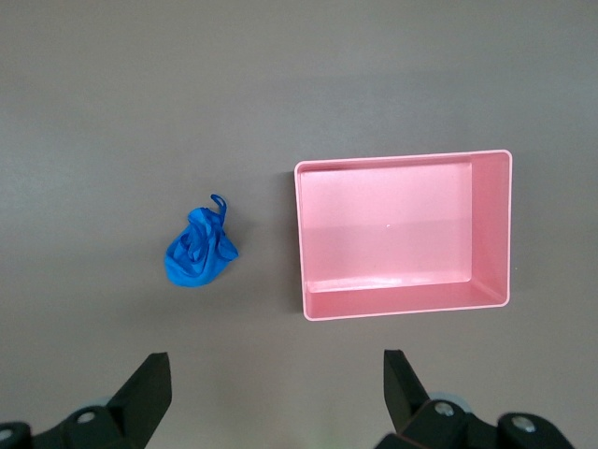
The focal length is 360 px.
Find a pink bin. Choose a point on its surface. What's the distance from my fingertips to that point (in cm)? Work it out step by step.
Where the fingertips would meet: pixel (277, 357), depth: about 16.4 cm
Pink bin: pixel (405, 234), depth: about 63.7 cm
Forward = object depth - fingertip depth = 63.7 - 16.4 = 47.3 cm
Right of the fingertips: about 19.6 cm
Down from the fingertips: about -4.5 cm
Total distance = sqrt(forward^2 + right^2 + down^2) = sqrt(47.3^2 + 19.6^2 + (-4.5)^2) = 51.4 cm
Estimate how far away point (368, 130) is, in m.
0.612
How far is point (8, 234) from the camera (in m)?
0.620
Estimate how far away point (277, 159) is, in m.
0.616
